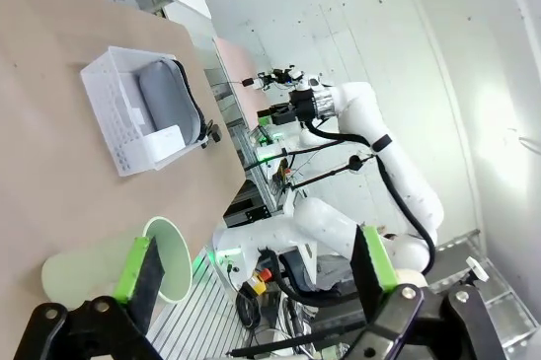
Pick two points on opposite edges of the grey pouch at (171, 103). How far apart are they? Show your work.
Physical size: about 18.6 cm
Edges: (155, 62), (188, 144)
Size in pixels = sqrt((188 - 155)^2 + (144 - 62)^2) = 88 px
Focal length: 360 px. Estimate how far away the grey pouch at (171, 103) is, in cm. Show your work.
Depth = focal length * physical size / size in pixels = 360 * 18.6 / 88 = 76.1 cm
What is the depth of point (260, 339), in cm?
108.4
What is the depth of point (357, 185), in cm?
332.0
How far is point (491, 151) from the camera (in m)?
2.41
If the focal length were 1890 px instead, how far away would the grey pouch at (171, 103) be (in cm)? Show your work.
Depth = focal length * physical size / size in pixels = 1890 * 18.6 / 88 = 399.5 cm
